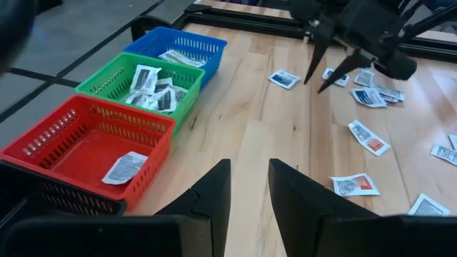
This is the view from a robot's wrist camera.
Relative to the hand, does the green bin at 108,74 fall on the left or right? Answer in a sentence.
Pretty sure it's left.
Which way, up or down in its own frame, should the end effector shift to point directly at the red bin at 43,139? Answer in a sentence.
In the gripper frame, the vertical direction toward the red bin at 43,139 is down.
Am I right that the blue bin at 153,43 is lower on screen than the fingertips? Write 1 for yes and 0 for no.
0.
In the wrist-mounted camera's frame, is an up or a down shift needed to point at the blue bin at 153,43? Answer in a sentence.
Shift up, then it points at the blue bin at 153,43.
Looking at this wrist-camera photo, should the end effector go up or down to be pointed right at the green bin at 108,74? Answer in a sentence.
Shift up.
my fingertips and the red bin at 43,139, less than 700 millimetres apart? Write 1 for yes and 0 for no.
1
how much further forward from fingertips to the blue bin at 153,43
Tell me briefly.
Still 388 millimetres.
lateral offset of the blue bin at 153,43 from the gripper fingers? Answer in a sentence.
That's 161 millimetres to the left.
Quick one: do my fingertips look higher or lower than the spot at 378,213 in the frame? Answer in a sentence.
In the frame, the fingertips appear higher than the spot at 378,213.
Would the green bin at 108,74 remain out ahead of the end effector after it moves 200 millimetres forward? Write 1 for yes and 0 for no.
1
